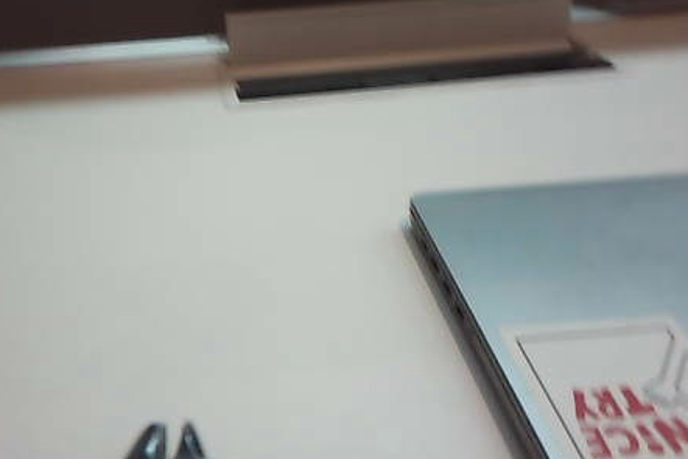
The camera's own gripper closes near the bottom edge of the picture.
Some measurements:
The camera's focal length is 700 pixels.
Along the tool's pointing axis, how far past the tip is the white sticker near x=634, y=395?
16.5 centimetres along the approach axis.
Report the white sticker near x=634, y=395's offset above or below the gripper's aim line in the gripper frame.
You'd move 16.3 centimetres down.
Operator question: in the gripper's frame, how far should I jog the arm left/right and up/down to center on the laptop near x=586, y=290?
You'd move 19.1 centimetres right and 16.1 centimetres down.
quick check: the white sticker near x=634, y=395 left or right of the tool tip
Confirmed: right.
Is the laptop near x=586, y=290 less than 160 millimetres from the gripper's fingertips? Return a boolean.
False
